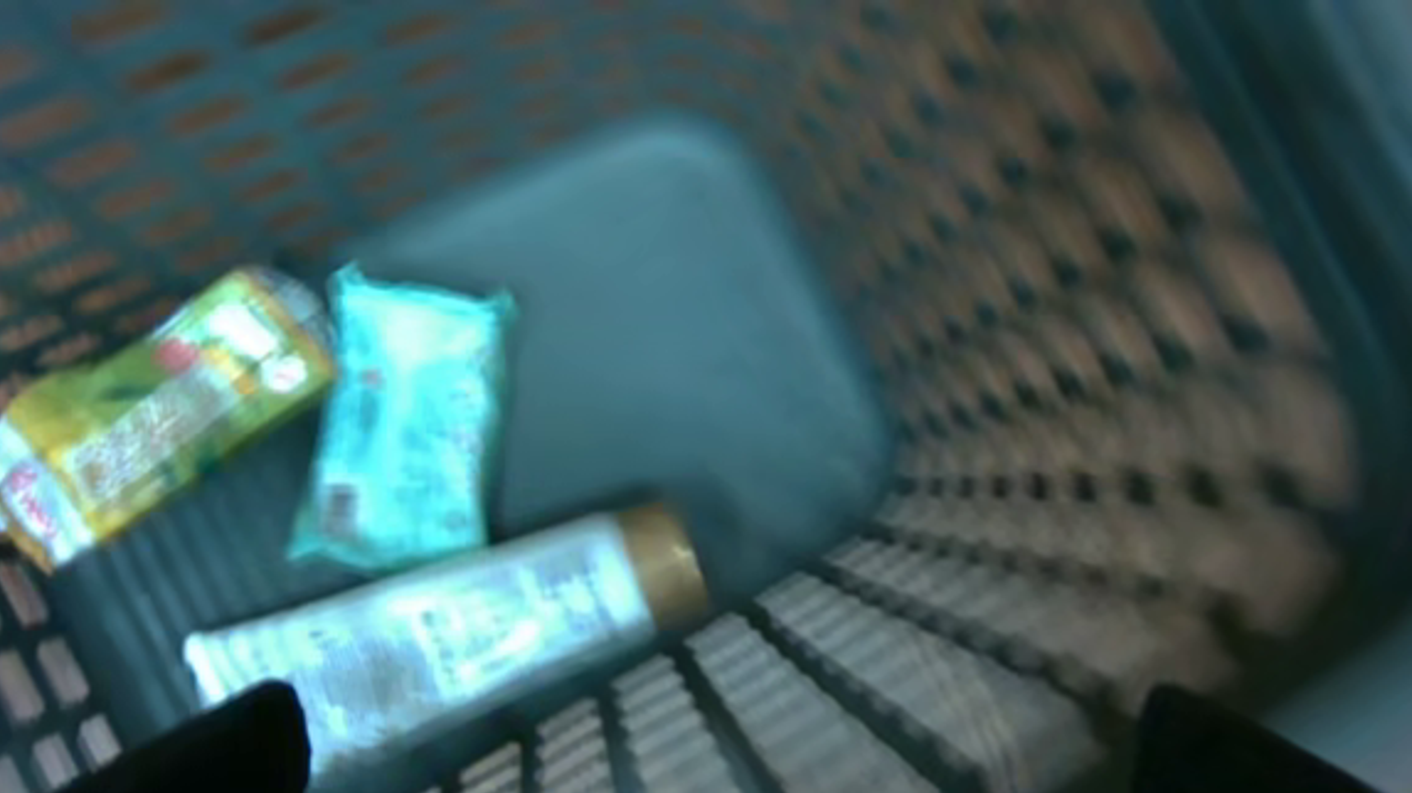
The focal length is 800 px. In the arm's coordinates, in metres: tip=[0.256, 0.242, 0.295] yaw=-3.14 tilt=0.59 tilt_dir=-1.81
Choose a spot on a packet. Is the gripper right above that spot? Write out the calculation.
Packet: pixel (107, 434)
Where the gripper would land: (610, 592)
Offset right in the picture ≈ -0.197 m
Offset up in the picture ≈ 0.060 m
Picture right, in the arm's axes = (cos(yaw), sin(yaw)) = (cos(-3.14), sin(-3.14)) = (-1.000, -0.002)
Picture up, in the arm's axes = (-sin(yaw), cos(yaw)) = (0.002, -1.000)
Move = offset right × picture right + offset up × picture up = -0.197 × (-1.000, -0.002) + 0.060 × (0.002, -1.000) = (0.197, -0.060) m
Goal = tip + move = (0.256, 0.242) + (0.197, -0.060) = (0.453, 0.182) m
Distance to move = √(0.197² + (-0.060)²) = 0.206 m
Lined up (within 0.02 m)? 0.206 ≥ 0.02, so no
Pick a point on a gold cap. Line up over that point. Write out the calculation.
Gold cap: pixel (661, 552)
Where the gripper would land: (610, 592)
Offset right in the picture ≈ 0.020 m
Offset up in the picture ≈ 0.016 m
Picture right, in the arm's axes = (cos(yaw), sin(yaw)) = (cos(-3.14), sin(-3.14)) = (-1.000, -0.002)
Picture up, in the arm's axes = (-sin(yaw), cos(yaw)) = (0.002, -1.000)
Move = offset right × picture right + offset up × picture up = 0.020 × (-1.000, -0.002) + 0.016 × (0.002, -1.000) = (-0.020, -0.016) m
Goal = tip + move = (0.256, 0.242) + (-0.020, -0.016) = (0.236, 0.226) m
Distance to move = √((-0.020)² + (-0.016)²) = 0.026 m
Lined up to begin with (within 0.02 m)? 0.026 ≥ 0.02, so no
